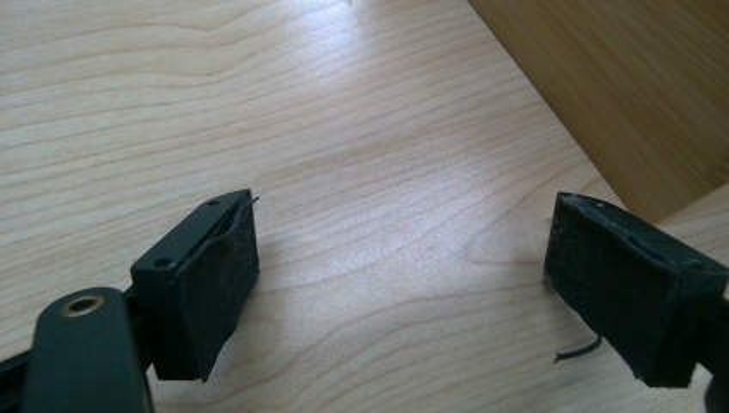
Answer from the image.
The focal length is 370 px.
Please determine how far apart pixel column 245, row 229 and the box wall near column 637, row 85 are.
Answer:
4.3 inches
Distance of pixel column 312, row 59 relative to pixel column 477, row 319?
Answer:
4.2 inches
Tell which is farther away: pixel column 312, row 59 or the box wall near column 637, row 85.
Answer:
pixel column 312, row 59
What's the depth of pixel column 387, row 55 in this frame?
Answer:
5.5 inches
